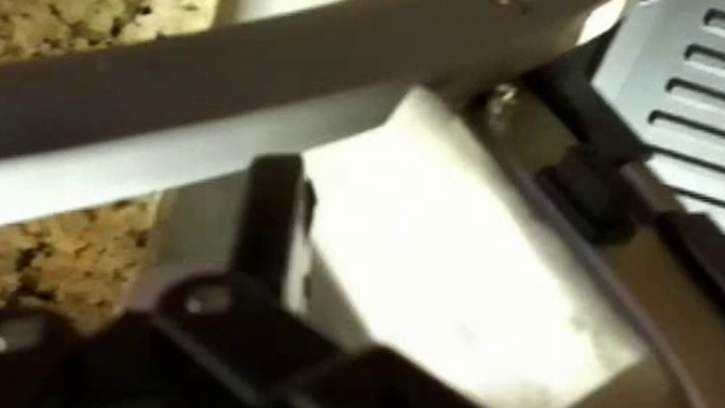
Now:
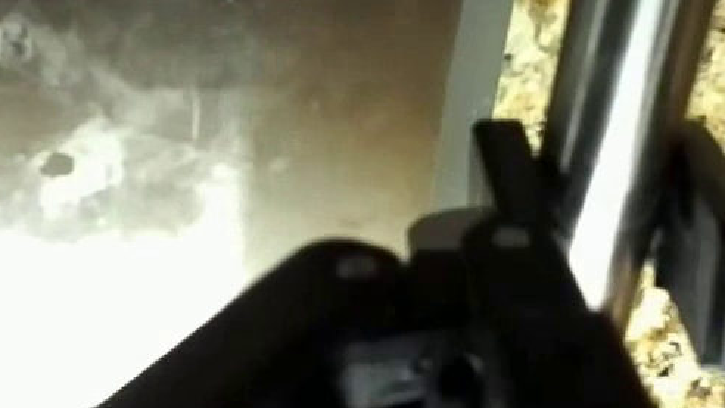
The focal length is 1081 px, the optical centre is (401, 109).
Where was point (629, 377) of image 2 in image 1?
on the gripper
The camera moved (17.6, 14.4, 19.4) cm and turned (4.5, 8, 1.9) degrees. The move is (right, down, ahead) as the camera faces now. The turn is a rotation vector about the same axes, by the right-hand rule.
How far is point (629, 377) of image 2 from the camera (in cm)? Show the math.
In image 1: it moves with the camera, so can't triangulate
Estimated depth: about 9.4 cm
